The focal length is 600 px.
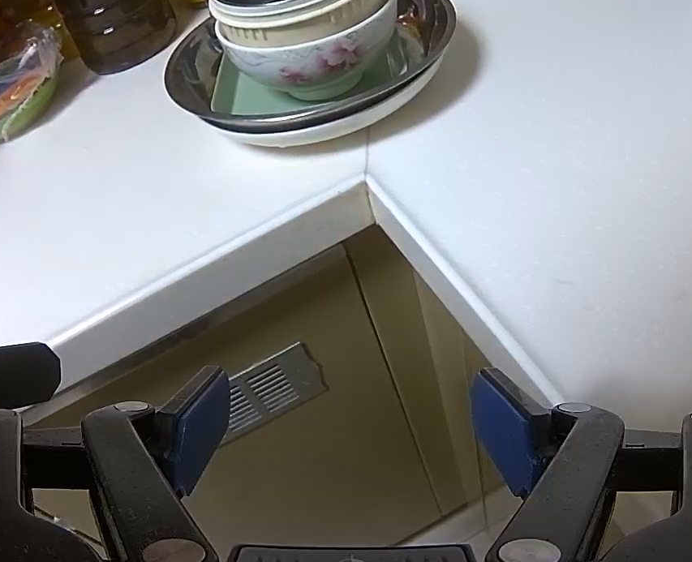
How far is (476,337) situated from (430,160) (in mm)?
119

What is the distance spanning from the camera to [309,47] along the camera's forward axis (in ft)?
1.107

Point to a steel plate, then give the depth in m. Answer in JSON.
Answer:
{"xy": [429, 19], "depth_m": 0.404}

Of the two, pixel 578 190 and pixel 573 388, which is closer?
pixel 573 388

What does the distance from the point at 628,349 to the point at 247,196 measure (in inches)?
9.74

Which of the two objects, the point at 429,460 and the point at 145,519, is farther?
the point at 429,460

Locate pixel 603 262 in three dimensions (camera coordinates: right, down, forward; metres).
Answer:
(0.131, -0.008, 0.289)

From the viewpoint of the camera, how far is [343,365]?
1.720 ft

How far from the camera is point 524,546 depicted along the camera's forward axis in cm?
6.0

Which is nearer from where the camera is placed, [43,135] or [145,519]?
[145,519]

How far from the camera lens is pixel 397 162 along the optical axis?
371 mm

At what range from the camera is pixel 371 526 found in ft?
2.759

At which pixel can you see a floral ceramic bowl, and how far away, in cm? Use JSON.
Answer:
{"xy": [316, 62], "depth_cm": 34.7}

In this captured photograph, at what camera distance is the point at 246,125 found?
0.364 m

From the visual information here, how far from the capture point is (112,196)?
427 mm

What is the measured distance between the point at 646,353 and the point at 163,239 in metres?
0.291

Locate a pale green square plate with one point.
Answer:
[238,94]

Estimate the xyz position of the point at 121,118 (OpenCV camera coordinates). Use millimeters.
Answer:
(-202, -143, 503)

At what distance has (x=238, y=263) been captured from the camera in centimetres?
36.6

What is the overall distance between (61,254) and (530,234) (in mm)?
313
